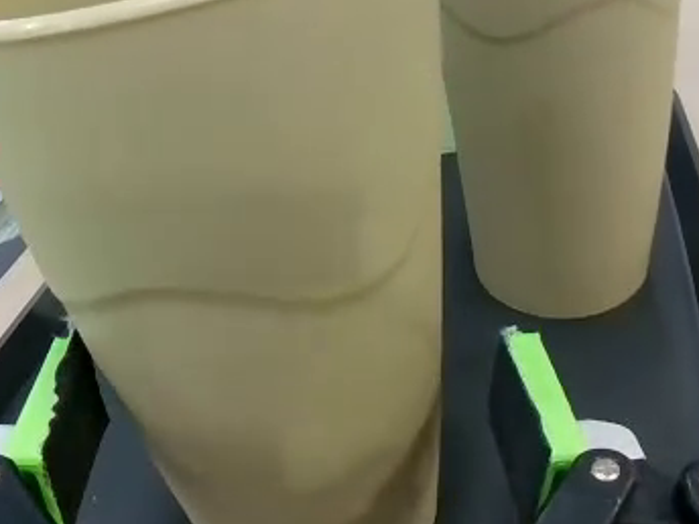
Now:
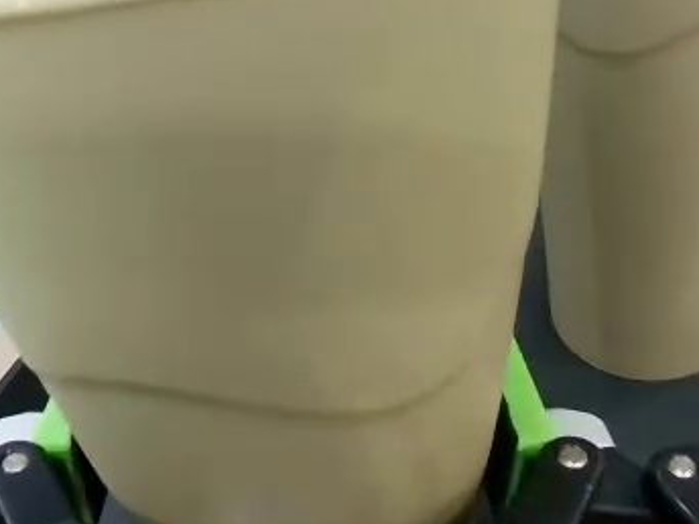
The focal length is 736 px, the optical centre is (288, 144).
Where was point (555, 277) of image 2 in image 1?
[478, 232]
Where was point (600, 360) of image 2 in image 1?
[521, 302]
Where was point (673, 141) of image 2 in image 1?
[563, 106]
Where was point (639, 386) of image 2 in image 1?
[556, 323]
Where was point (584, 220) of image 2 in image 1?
[497, 178]
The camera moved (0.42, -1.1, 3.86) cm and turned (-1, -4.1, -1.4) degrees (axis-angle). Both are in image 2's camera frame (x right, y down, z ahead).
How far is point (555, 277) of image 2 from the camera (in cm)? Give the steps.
Match in image 1: (478, 232)
Lens distortion: too large to triangulate
Depth by eye ~ 20.2 cm
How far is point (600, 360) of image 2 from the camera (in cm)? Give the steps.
Match in image 1: (521, 302)
Lens distortion: too large to triangulate
Depth by eye ~ 19.5 cm
